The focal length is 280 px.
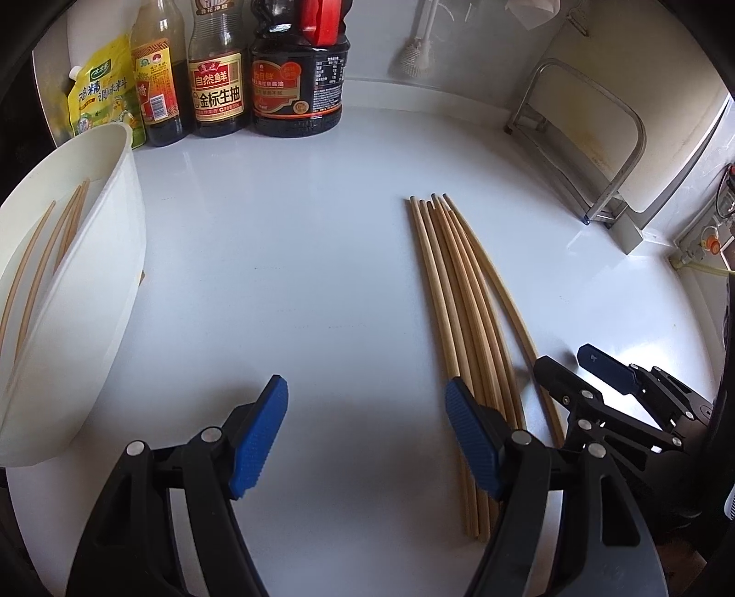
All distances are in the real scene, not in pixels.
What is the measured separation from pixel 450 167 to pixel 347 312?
0.204 metres

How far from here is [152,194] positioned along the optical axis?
0.622 feet

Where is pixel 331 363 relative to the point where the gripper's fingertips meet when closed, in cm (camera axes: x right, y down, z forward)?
(-1.8, -0.5, 1.5)

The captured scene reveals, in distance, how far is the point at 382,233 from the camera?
196 millimetres

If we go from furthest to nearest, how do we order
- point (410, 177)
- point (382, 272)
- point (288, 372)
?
point (410, 177) > point (382, 272) > point (288, 372)

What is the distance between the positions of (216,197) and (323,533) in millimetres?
242

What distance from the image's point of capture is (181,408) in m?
0.118

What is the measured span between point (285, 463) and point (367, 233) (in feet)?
0.505

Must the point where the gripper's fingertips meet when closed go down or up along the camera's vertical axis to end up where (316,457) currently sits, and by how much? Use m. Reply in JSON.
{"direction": "down", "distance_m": 0.038}

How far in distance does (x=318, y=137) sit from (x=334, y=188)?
0.094m

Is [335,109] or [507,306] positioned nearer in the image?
[507,306]

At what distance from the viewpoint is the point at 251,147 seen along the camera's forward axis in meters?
0.234

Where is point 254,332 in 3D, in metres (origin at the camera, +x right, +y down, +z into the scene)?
(-0.062, 0.014, 0.147)

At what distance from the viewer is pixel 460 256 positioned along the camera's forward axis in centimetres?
18.7

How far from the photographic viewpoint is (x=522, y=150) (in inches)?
13.19

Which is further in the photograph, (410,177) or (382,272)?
(410,177)

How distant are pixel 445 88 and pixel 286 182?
0.292 m

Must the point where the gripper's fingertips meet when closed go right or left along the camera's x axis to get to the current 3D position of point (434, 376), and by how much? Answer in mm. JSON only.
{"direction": "right", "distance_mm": 38}

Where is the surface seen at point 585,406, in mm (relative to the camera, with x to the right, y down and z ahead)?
(107, 48, 100)

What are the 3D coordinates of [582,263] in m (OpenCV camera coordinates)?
(0.224, -0.045, 0.227)

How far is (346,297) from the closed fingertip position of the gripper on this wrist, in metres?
0.055

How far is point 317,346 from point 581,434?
0.138 meters

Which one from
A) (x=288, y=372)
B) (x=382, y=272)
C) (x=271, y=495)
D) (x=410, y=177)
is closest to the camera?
(x=271, y=495)

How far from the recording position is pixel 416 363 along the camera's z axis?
0.499 feet

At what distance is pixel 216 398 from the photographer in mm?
126

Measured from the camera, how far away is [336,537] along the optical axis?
0.101m

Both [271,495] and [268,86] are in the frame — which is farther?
[268,86]
